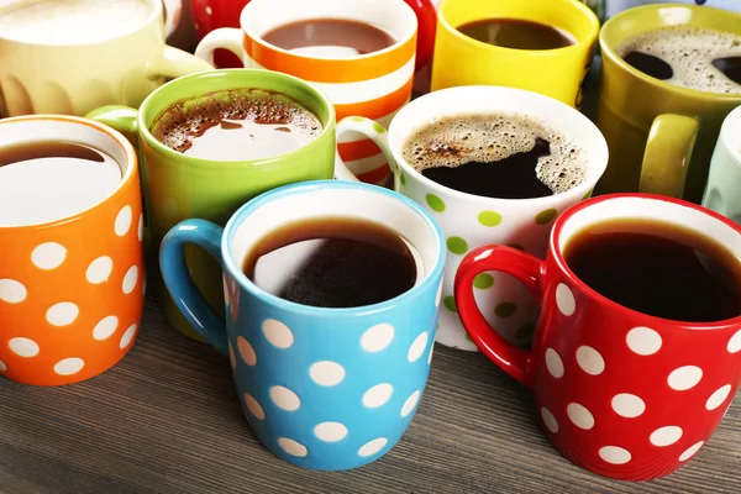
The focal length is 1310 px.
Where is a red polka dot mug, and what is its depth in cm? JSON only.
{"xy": [613, 350], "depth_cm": 48.2}
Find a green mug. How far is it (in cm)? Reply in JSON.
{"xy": [214, 178], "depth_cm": 51.9}
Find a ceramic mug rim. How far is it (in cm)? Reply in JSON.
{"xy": [311, 190], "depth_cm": 52.8}
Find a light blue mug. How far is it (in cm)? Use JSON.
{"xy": [310, 346], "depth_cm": 47.2}
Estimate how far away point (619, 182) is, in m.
0.63
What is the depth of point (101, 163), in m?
0.55
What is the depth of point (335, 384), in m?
0.48
